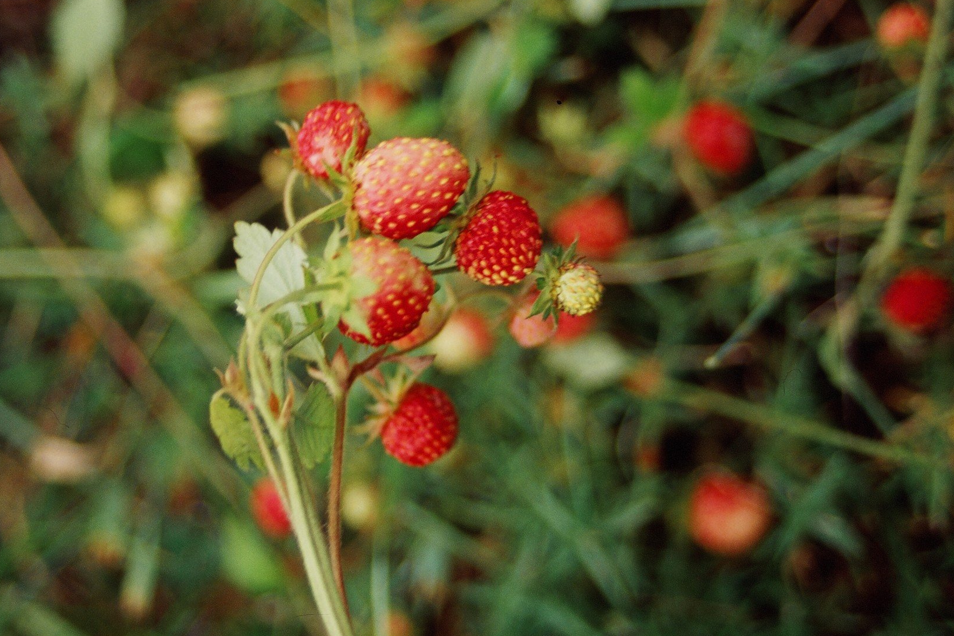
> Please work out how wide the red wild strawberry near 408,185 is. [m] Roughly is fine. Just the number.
0.01
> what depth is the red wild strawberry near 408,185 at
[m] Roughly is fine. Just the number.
0.11
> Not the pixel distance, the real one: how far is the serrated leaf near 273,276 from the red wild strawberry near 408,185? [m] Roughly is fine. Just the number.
0.02
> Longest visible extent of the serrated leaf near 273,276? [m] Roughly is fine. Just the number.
0.02
